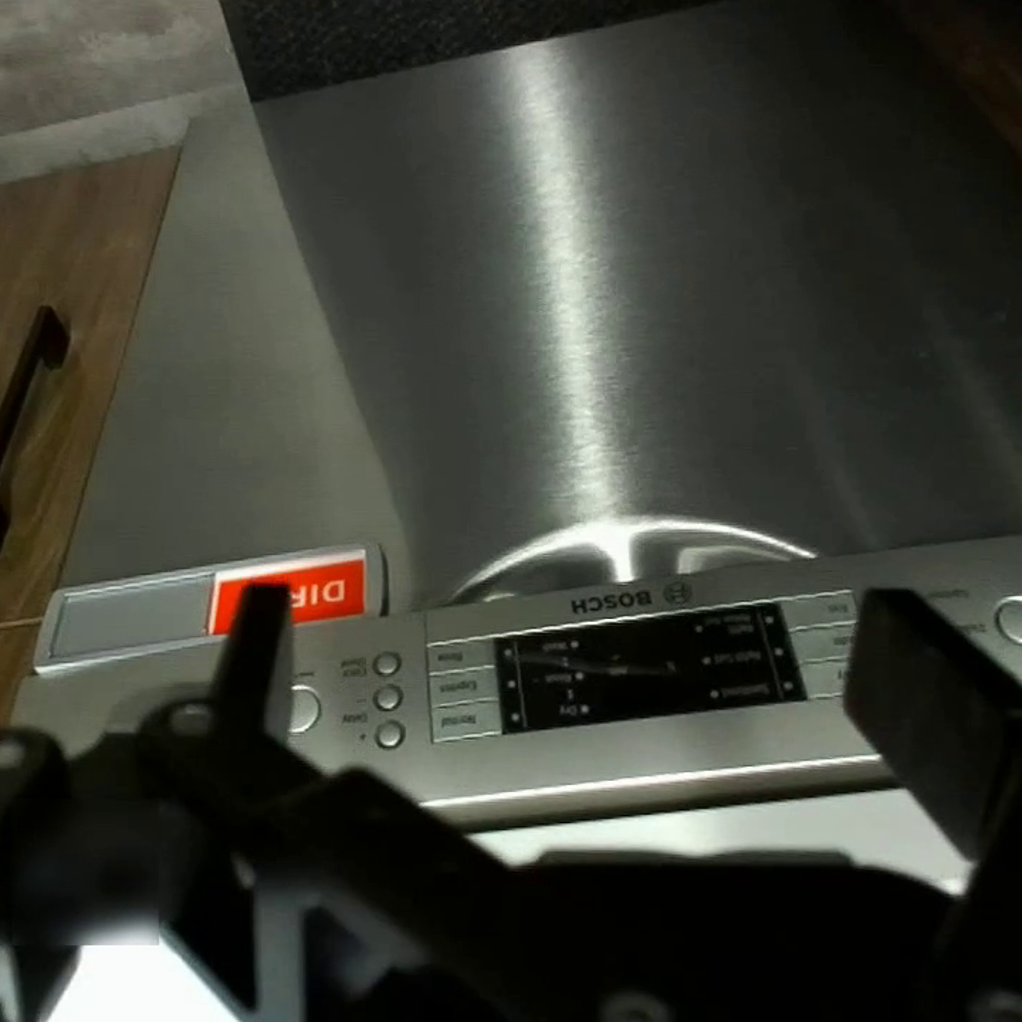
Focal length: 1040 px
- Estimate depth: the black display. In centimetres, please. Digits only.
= 42.8
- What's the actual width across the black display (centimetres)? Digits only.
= 4.2
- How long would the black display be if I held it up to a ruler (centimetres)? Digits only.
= 11.8
